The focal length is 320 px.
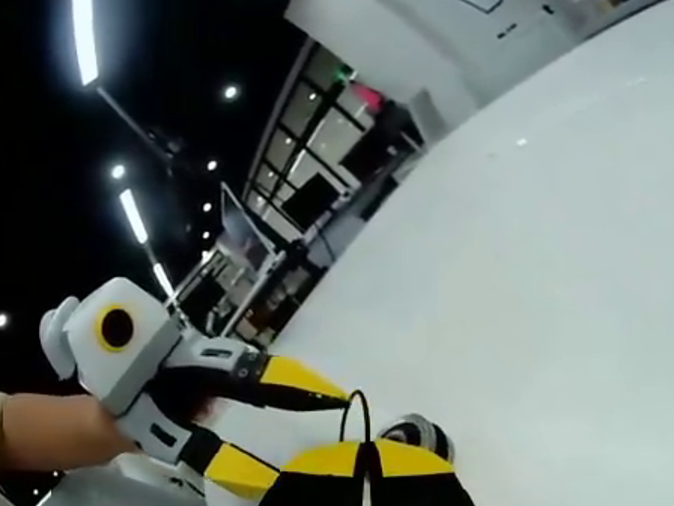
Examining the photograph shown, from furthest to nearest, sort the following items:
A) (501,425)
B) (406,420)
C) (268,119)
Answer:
(268,119), (406,420), (501,425)

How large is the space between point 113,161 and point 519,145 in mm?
2934

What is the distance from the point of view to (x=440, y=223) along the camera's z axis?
0.382 metres

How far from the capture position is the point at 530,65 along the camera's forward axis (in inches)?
53.10

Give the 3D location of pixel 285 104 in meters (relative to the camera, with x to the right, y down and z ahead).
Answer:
(-0.626, -1.717, 3.362)

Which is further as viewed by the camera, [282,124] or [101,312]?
[282,124]

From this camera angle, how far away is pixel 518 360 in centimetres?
13.0

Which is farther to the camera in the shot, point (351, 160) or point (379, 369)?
point (351, 160)

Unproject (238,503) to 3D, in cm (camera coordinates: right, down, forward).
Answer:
(-10.4, 23.8, 22.6)

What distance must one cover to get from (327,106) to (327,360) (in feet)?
10.967

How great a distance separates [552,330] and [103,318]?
24.5 centimetres

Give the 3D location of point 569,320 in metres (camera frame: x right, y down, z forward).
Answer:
(0.111, 0.030, 0.120)

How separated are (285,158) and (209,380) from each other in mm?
4064

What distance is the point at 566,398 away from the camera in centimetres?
9.2

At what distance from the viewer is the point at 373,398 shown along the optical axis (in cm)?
20.7

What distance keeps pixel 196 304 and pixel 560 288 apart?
3.435 m

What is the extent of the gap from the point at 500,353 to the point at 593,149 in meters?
0.208

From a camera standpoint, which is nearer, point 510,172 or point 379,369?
point 379,369

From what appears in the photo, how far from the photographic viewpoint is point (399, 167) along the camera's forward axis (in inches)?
81.04

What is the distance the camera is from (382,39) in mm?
1799

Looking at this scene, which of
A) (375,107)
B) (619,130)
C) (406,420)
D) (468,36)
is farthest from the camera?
(375,107)

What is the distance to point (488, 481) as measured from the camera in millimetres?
92

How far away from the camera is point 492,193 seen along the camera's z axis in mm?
318
